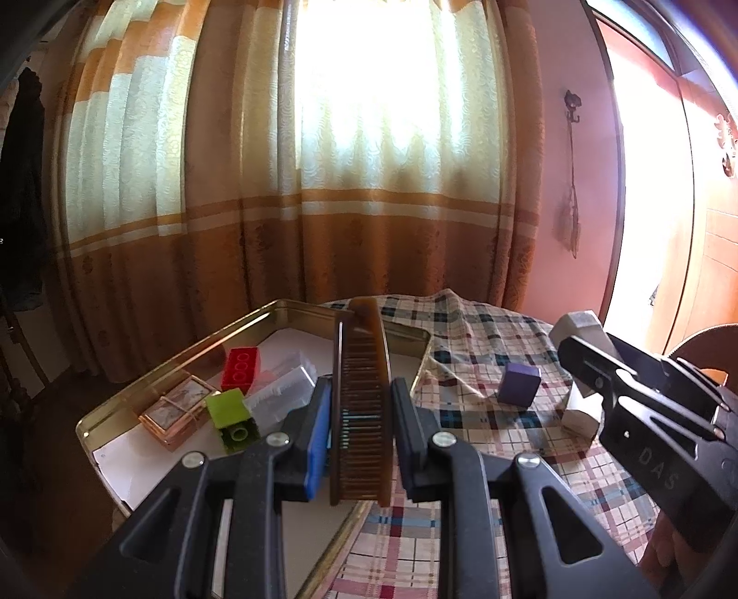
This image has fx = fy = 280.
| the surface at (x=310, y=208) depth from viewpoint | 655 mm |
| the surface at (x=361, y=262) depth from viewpoint | 716 mm |
| the surface at (x=535, y=283) depth from viewpoint | 802 mm |
| the surface at (x=522, y=172) depth from viewpoint | 550 mm |
| the surface at (x=251, y=254) depth from viewpoint | 724 mm |
